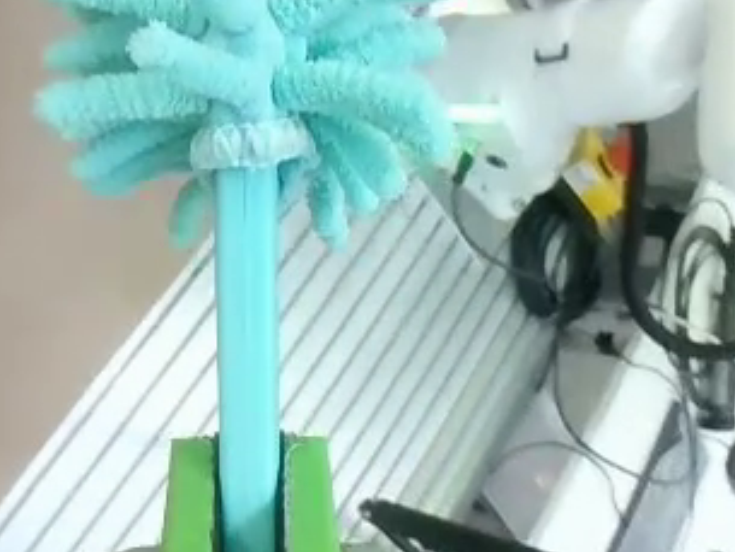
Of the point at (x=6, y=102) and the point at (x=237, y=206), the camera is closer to the point at (x=237, y=206).
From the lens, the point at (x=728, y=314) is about 107.2 centimeters away.
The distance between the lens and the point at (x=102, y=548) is 63.9 centimeters.
